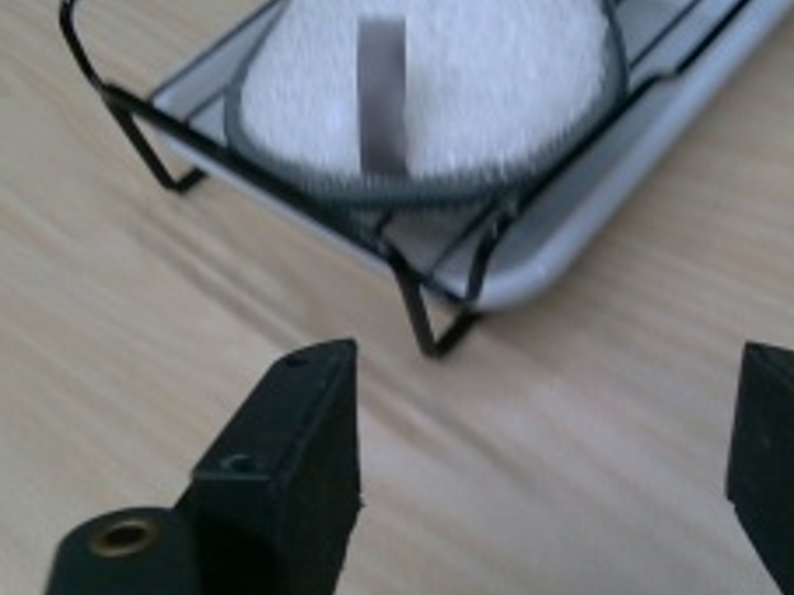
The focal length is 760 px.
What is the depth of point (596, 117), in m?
0.171
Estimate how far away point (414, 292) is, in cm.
16.3
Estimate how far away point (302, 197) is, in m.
0.167
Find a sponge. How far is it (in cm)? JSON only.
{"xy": [431, 71], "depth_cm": 17.3}
